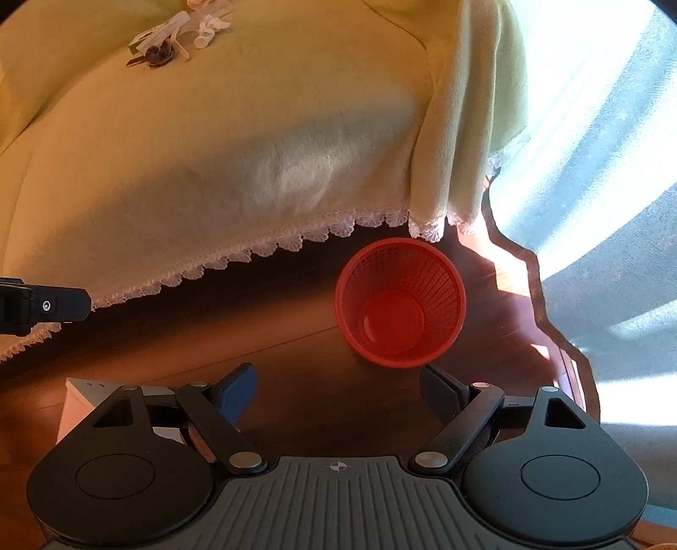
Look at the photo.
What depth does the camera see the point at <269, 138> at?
39.2 cm
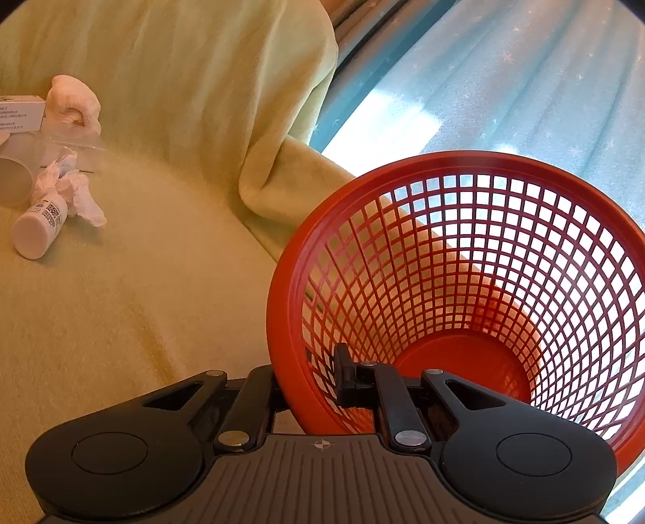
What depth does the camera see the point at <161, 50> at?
26.6 cm
